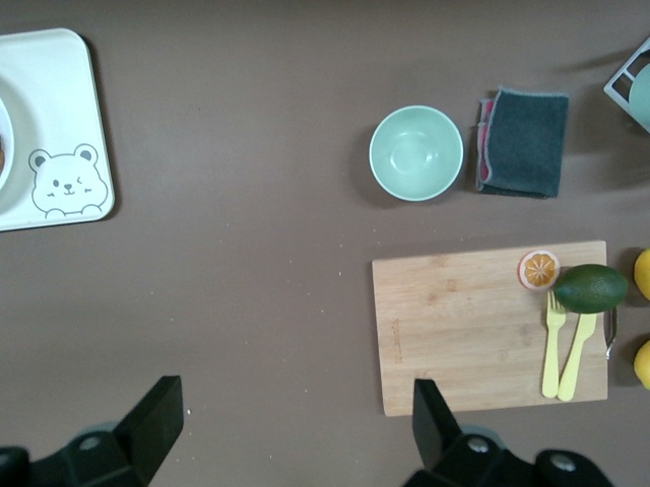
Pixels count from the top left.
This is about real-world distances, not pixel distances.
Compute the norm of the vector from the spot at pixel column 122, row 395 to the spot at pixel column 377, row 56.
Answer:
64.0 cm or so.
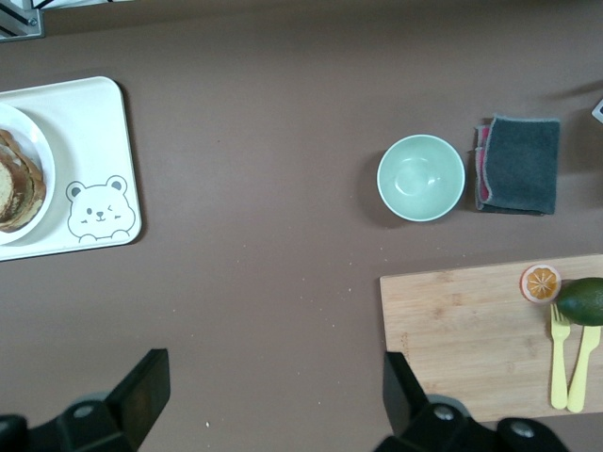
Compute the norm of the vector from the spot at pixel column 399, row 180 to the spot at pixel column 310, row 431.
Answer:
42.5 cm or so.
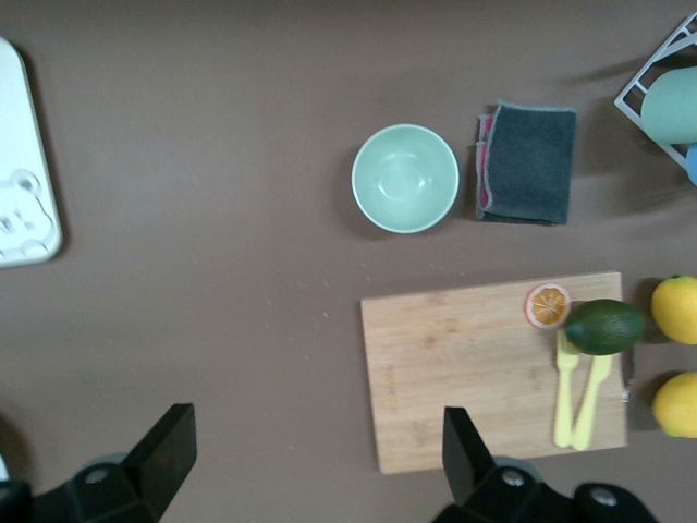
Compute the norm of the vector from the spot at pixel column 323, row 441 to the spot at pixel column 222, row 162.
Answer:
38.9 cm or so.
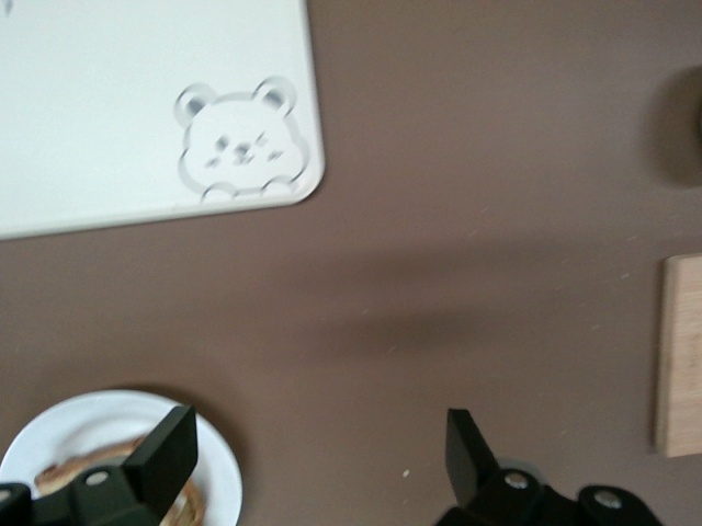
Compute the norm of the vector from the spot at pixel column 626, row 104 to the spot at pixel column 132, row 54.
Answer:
47.3 cm or so.
